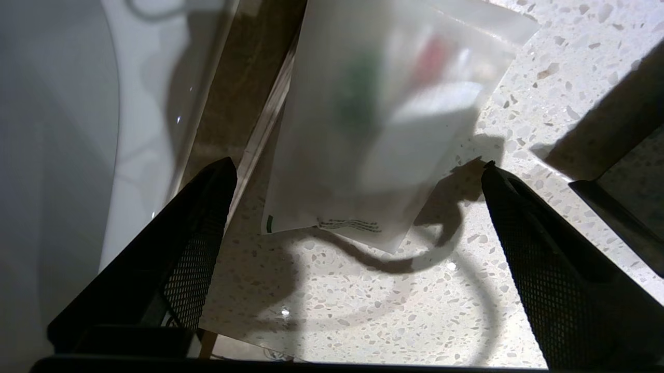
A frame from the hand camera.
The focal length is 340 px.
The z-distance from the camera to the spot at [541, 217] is 0.098 metres.
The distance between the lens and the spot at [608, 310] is 0.070 metres.
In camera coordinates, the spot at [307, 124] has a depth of 0.112 metres.
